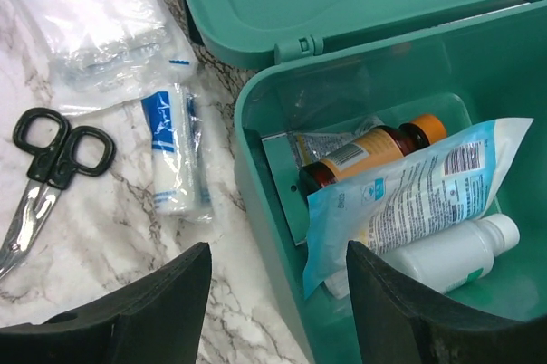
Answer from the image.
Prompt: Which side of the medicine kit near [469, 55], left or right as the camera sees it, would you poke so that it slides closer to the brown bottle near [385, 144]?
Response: Right.

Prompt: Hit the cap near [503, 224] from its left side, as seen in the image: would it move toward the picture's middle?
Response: No.

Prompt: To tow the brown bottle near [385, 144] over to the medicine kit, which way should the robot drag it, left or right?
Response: Right.

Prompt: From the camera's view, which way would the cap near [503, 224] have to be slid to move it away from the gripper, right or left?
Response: Right.

